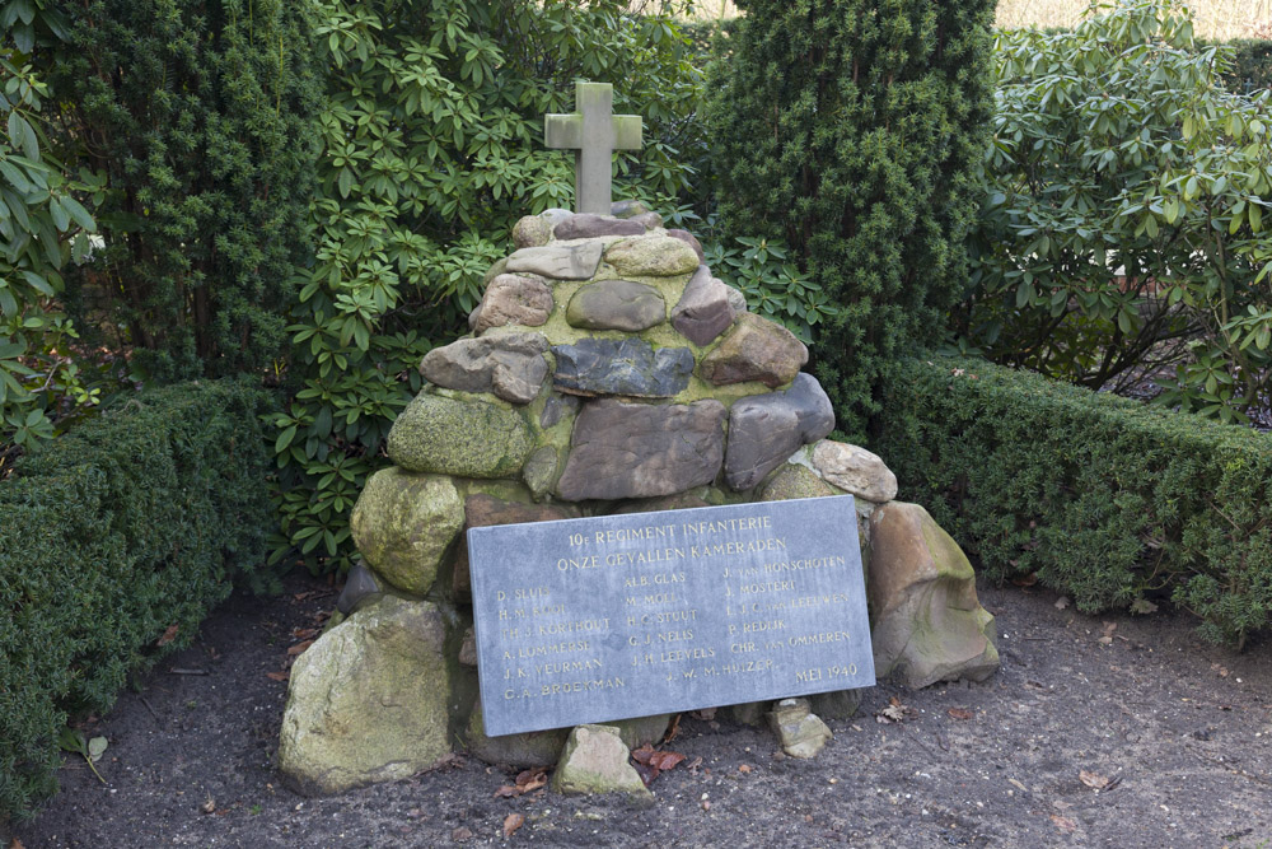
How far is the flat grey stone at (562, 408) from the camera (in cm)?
354.8
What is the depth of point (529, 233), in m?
4.00
